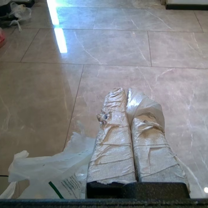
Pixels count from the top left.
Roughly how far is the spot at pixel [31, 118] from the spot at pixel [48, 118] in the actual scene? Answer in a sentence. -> A string stretched from the spot at pixel [31, 118] to the spot at pixel [48, 118] would measure 8.6 cm.
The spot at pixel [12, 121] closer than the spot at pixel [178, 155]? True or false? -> False
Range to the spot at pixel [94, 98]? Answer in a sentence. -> In camera coordinates, the spot at pixel [94, 98] has a depth of 100.4 cm.
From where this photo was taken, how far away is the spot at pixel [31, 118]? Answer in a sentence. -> Looking through the camera, the spot at pixel [31, 118] is about 93.3 cm away.
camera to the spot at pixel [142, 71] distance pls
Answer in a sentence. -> The camera is separated from the spot at pixel [142, 71] by 113.0 cm.
